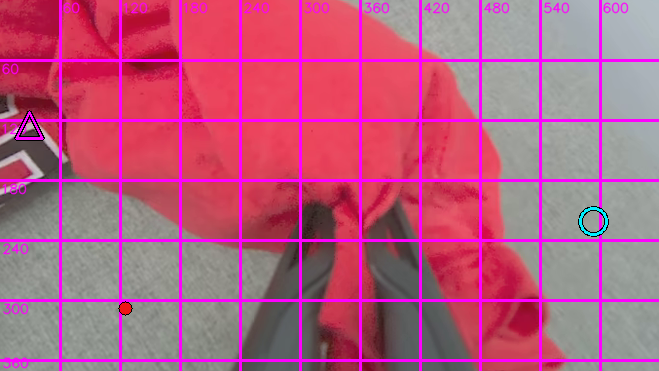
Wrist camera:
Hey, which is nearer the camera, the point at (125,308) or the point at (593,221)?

The point at (125,308).

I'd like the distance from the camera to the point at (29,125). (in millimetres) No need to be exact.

167mm.

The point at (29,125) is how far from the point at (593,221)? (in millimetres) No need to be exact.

265mm.

